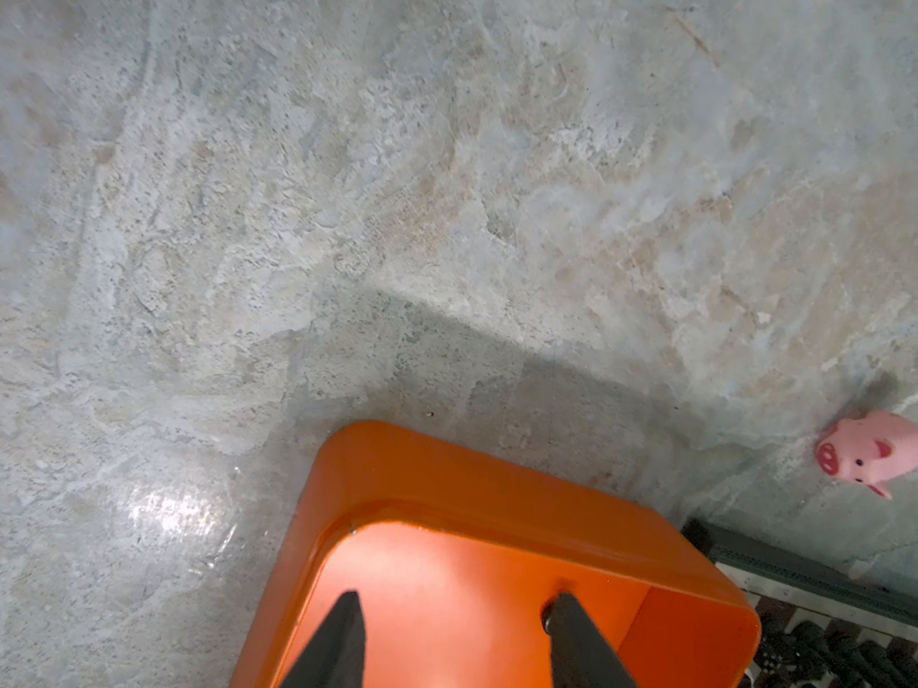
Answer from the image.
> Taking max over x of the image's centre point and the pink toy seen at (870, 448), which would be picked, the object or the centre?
The object
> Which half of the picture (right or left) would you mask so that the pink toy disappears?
Right
